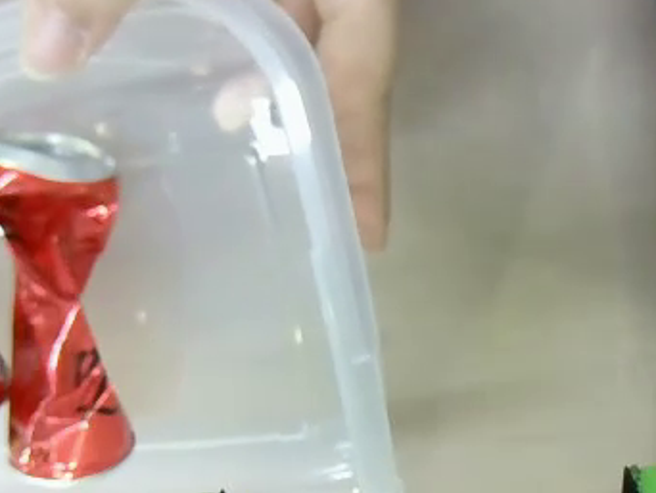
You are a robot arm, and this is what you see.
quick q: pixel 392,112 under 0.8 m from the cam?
yep

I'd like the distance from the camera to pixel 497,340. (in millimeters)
around 348 mm

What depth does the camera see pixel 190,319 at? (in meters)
around 0.359 m

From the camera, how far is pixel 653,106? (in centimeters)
around 30.9 cm

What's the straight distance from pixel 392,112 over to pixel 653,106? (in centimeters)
around 12.8 cm

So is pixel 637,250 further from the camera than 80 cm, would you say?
nope

